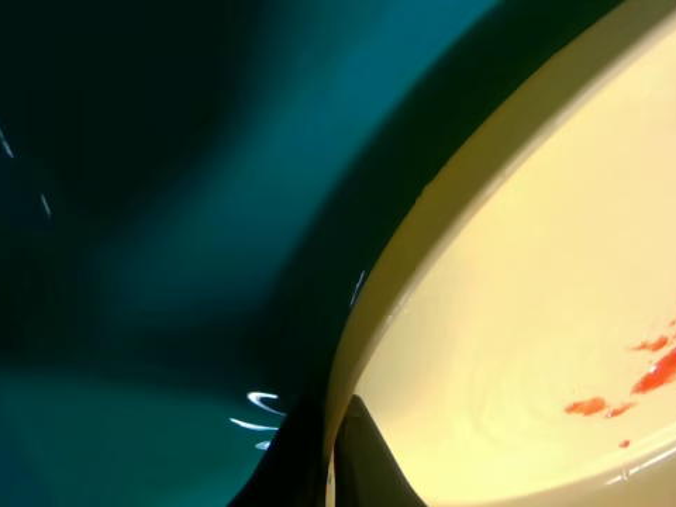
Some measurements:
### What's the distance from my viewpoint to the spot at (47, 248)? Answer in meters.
0.066m

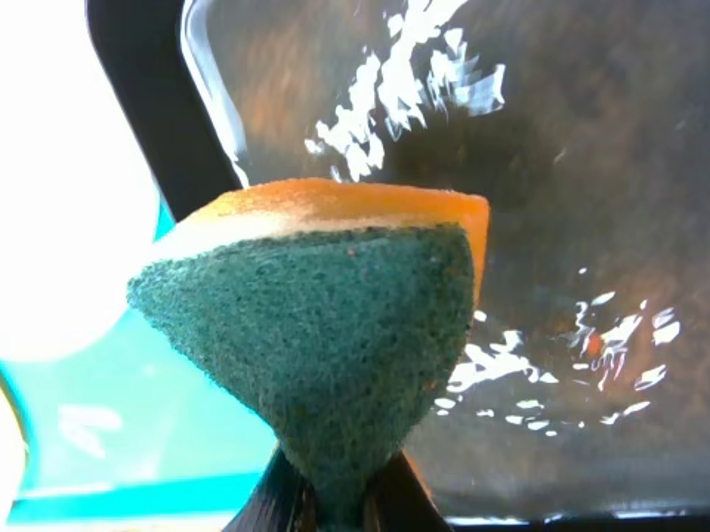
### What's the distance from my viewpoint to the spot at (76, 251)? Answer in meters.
0.213m

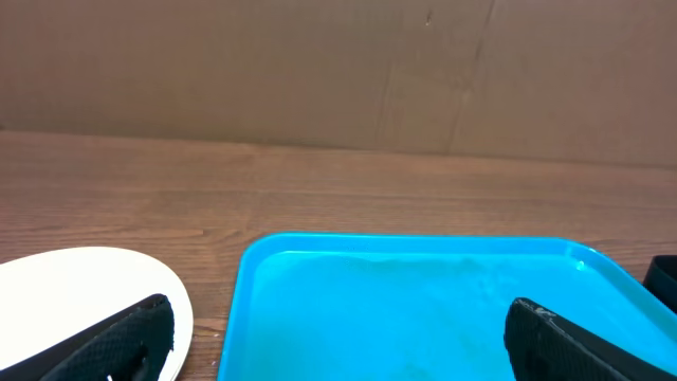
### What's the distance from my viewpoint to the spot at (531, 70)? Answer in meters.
0.587m

